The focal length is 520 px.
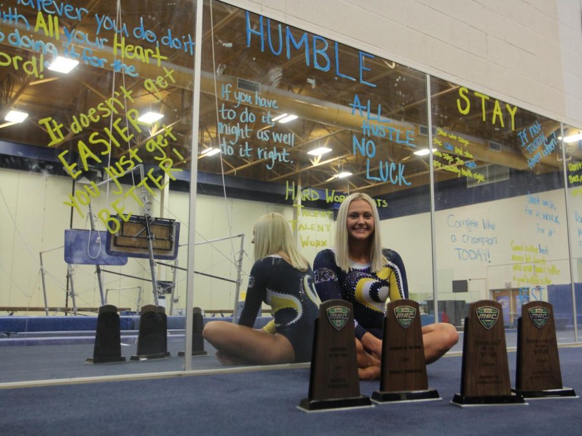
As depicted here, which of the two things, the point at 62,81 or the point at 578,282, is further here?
the point at 578,282

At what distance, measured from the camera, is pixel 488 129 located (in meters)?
4.43

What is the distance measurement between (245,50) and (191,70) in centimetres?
43

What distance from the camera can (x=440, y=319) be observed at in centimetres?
376

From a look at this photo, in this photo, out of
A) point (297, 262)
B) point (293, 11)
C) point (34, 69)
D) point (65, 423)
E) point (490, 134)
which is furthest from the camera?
point (490, 134)

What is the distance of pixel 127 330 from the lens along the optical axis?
2.49m

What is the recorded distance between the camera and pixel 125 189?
2467 millimetres

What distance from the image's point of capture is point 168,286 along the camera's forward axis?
260 centimetres

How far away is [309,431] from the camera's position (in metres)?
1.39

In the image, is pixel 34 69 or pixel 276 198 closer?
pixel 34 69

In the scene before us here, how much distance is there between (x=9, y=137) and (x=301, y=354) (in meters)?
1.74

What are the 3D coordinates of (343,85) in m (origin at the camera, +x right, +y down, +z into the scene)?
(0.35, -0.88, 3.48)

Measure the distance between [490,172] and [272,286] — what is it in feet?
8.46

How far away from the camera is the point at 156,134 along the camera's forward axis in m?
2.60

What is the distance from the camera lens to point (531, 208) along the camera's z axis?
4.62 metres

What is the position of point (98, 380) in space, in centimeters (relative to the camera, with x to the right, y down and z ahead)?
(-83, 70, 226)

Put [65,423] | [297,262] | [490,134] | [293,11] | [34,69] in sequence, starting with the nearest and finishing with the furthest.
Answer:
[65,423]
[34,69]
[297,262]
[293,11]
[490,134]

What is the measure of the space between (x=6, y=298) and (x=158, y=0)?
167cm

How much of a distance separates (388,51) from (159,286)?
7.91 feet

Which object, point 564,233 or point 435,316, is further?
point 564,233

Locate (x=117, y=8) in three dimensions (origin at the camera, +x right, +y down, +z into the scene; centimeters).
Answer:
(-87, -105, 260)

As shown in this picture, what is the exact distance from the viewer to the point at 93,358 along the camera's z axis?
243 centimetres

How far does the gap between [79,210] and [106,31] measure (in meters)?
0.90
